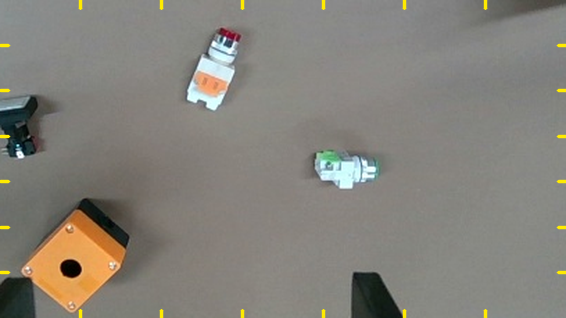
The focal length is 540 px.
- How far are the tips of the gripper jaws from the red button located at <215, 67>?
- 39.2 cm.
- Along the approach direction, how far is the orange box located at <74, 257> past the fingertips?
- 37.1 cm.
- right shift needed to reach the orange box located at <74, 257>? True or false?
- False.
